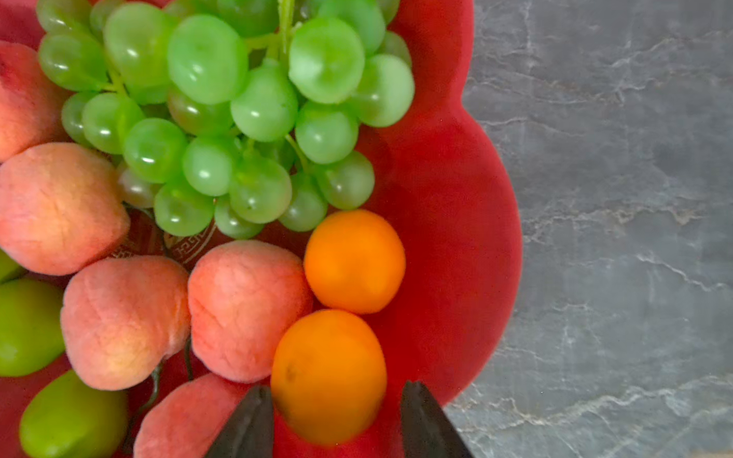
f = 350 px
Q: distance from camera to the tangerine near 329,356?
A: around 92 mm
Q: What is the depth value of the spot at pixel 279,402?
A: around 93 mm
Q: How far apart, point to point, are the spot at pixel 61,81 and the tangerine near 329,356?
A: around 124 mm
Q: How far from the camera would you say the spot at pixel 268,288 is?
A: around 107 mm
Q: Range to the spot at pixel 61,81?
A: around 109 mm
Q: the depth at the spot at pixel 531,133?
A: around 151 mm
